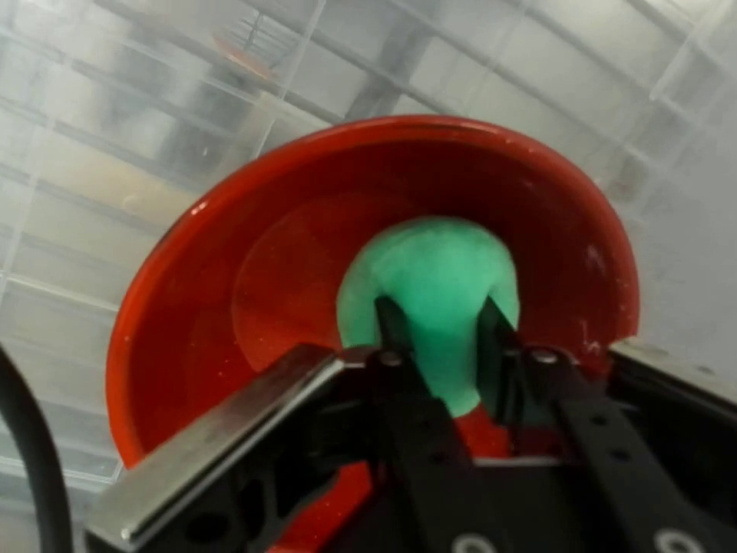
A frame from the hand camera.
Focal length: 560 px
(1) What's the distance from my viewpoint to the green pee plush toy located at x=438, y=258 (centimetres)? No need to be exact.
Solution: 16 centimeters
(2) How far would I have to move to get from the green pee plush toy located at x=438, y=258 to the point at x=18, y=353 in a straight line (centimetres)? No need to be exact.
Solution: 15 centimeters
(3) Which is nearer to the camera, would you say: the point at x=161, y=391 or the point at x=710, y=331?
Solution: the point at x=161, y=391
(4) How much distance separates the camera from the point at x=18, y=353 (centimetres)? No need to be exact.
Solution: 19 centimeters
